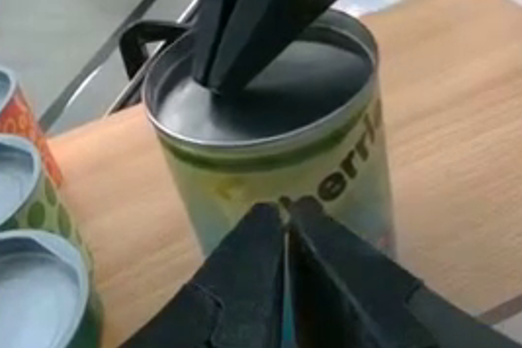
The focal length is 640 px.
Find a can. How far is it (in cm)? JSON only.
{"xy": [268, 143], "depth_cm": 15.2}
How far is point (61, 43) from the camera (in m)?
2.628
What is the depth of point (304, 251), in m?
0.087
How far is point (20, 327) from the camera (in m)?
0.184
